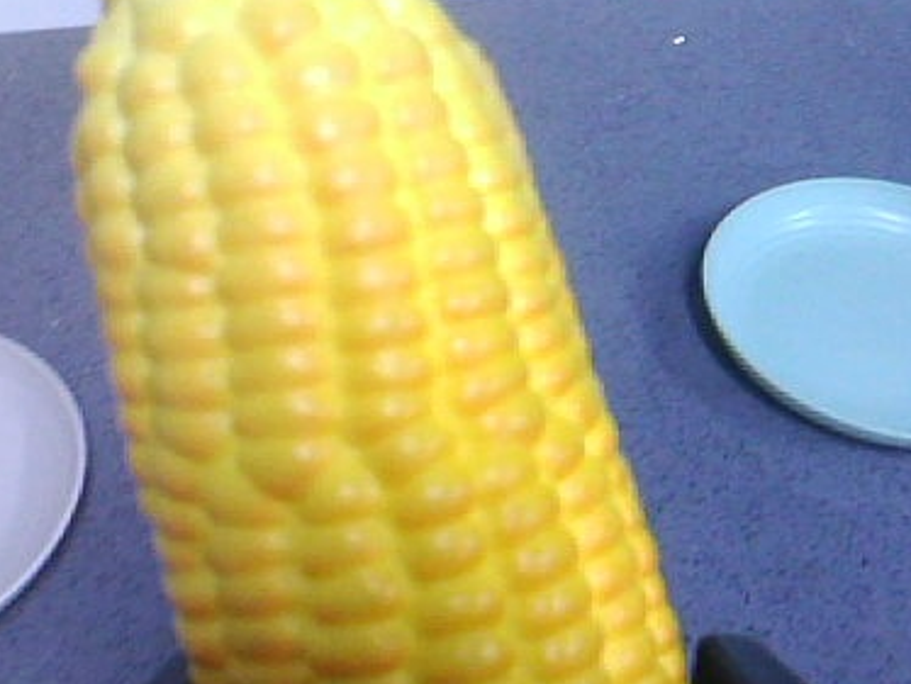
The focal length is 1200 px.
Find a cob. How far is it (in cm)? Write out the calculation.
Location: (429, 638)
Edges: (156, 539), (612, 424)
Apparent size = sqrt((612 - 156)**2 + (539 - 424)**2) = 470 px
Real size ~ 4.0 cm
Distance = focal length * real size / apparent size = 1200 * 4.0 / 470 = 10.2 cm
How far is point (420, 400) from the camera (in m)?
0.091
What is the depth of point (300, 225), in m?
0.089
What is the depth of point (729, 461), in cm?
57.9
